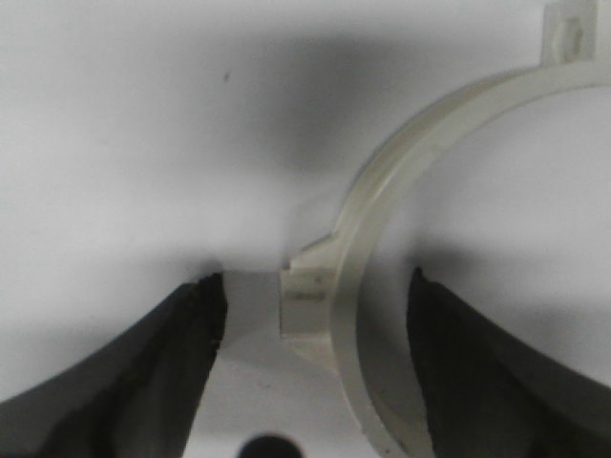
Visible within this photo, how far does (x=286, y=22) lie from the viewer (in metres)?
0.11

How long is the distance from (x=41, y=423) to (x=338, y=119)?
0.08 meters

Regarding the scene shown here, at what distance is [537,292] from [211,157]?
3.69 inches

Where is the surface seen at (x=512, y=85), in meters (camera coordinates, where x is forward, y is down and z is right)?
(0.107, -0.028, 0.047)

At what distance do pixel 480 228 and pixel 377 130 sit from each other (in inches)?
1.50

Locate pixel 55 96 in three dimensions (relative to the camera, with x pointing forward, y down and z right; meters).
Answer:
(0.107, -0.025, -0.057)

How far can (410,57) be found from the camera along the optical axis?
113 mm

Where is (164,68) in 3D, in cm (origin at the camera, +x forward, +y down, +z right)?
(10.8, -3.2, -3.3)

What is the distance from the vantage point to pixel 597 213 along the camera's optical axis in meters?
0.12

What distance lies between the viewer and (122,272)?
11.6cm

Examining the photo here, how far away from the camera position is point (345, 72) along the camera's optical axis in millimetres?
112

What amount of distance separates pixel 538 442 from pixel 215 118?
0.292ft

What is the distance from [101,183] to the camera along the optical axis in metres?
0.11

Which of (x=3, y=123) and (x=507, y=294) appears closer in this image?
(x=3, y=123)

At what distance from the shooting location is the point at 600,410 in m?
0.07

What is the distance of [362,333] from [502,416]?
0.05 m

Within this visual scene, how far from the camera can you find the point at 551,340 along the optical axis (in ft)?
0.43

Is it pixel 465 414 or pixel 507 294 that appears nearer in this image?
pixel 465 414

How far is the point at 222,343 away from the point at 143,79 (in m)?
0.07

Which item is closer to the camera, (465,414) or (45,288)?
(465,414)

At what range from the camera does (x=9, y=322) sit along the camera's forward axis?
0.12m
